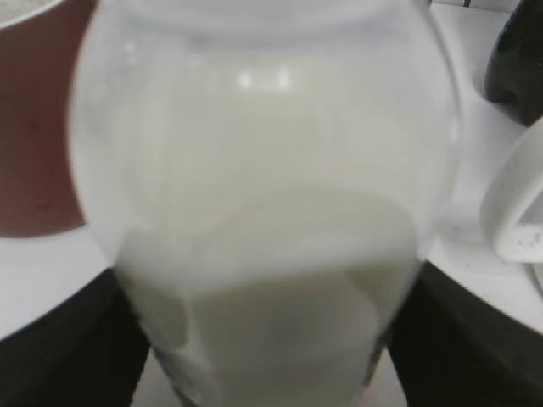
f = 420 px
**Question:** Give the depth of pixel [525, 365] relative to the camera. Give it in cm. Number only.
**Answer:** 6.4

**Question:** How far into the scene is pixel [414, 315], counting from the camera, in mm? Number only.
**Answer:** 95

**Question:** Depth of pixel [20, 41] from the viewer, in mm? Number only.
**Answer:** 118

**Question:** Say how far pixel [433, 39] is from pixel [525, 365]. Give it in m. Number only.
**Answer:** 0.245

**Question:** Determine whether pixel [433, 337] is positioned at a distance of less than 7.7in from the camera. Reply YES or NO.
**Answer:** YES

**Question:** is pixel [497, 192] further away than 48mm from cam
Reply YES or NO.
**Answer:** YES

